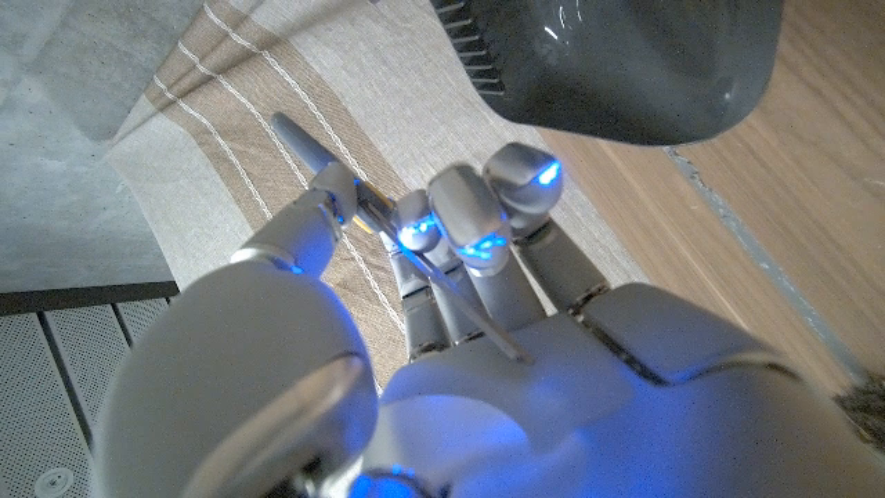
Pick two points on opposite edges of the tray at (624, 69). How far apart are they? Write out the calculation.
True span ≈ 20.5 cm
Opposite edges: (466, 73), (770, 73)
Apparent span = 770 - 466 = 304 px
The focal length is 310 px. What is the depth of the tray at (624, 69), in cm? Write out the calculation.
Distance = focal length × true span / apparent span = 310 × 20.5 / 304 = 20.9 cm
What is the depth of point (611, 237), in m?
0.494
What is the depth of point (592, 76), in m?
0.246
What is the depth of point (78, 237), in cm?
101.8
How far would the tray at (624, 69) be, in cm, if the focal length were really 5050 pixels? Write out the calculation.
Distance = focal length × true span / apparent span = 5050 × 20.5 / 304 = 340.5 cm
